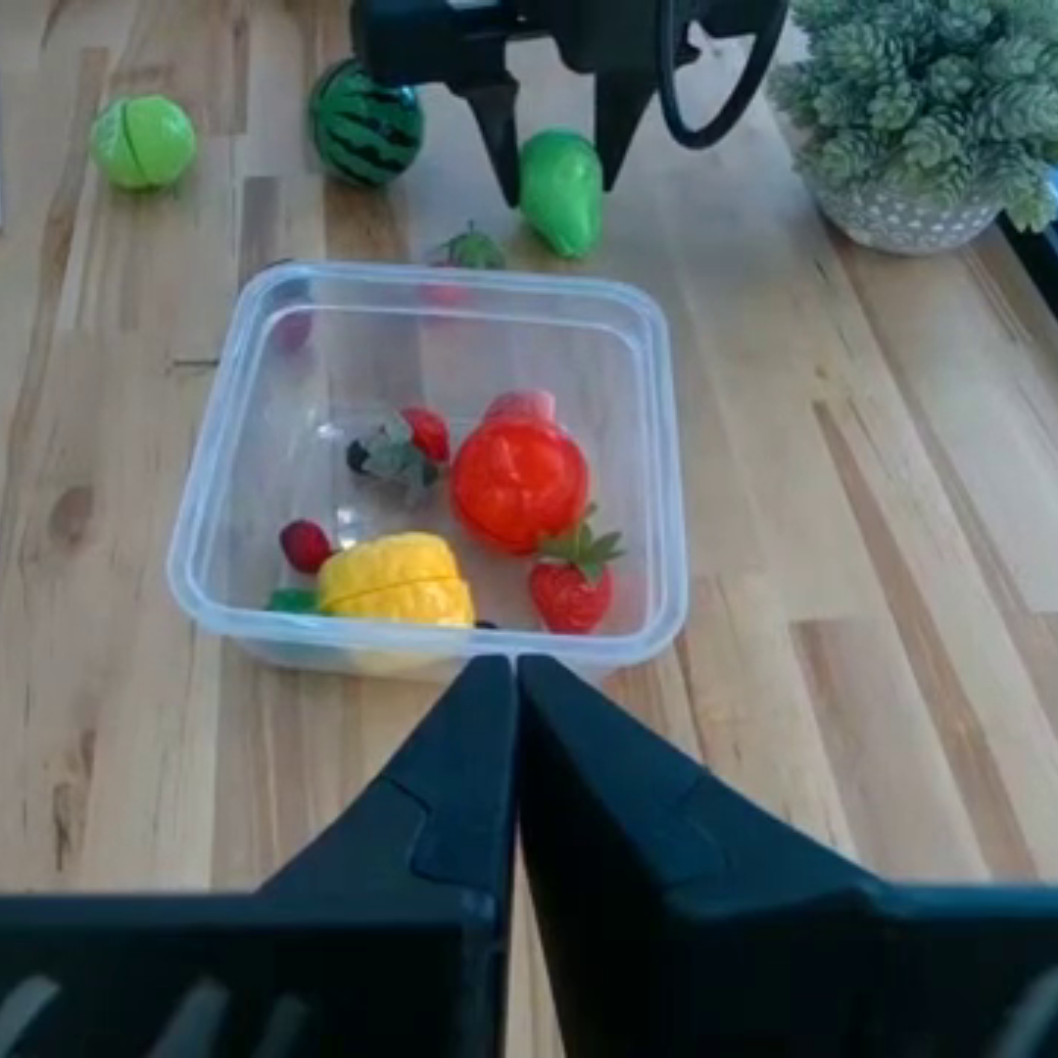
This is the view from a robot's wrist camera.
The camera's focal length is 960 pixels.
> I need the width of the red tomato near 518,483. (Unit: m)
0.054 meters
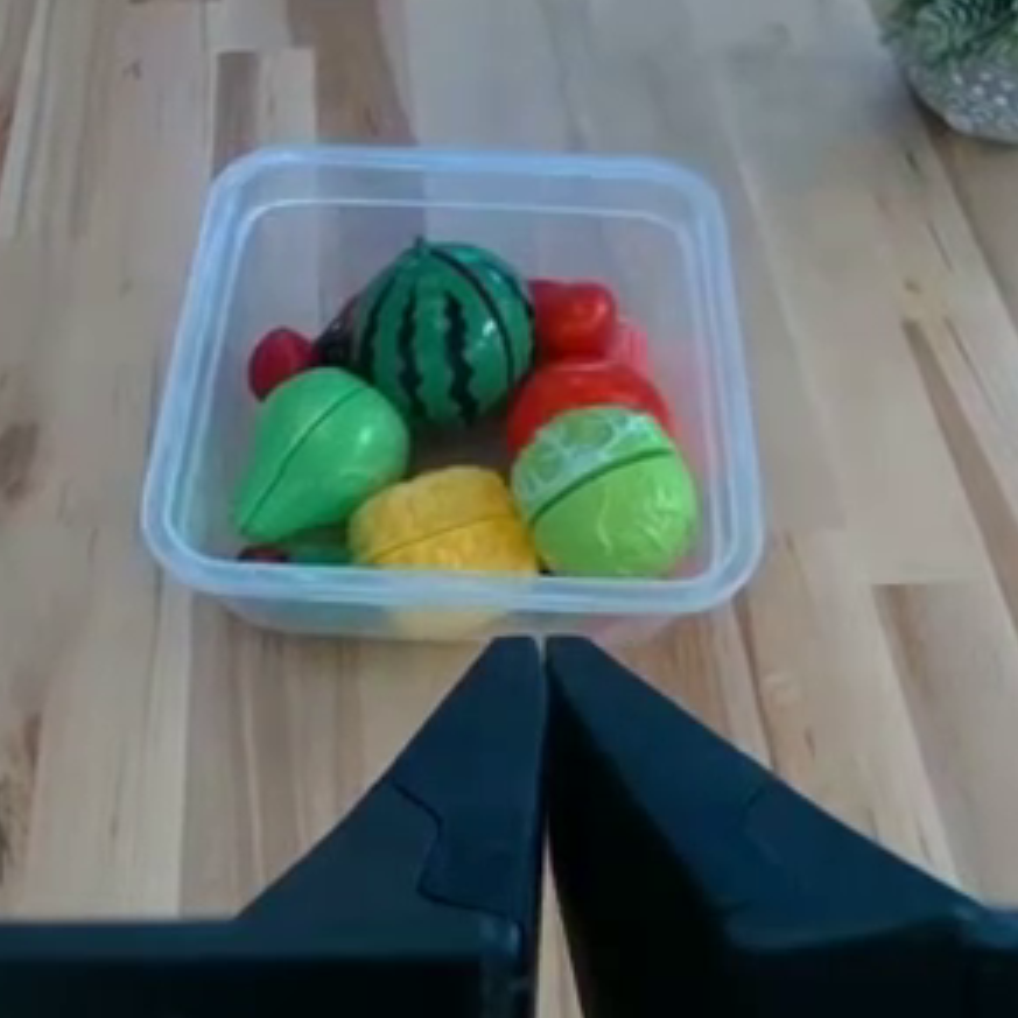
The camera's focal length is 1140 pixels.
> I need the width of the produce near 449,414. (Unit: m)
0.059 meters
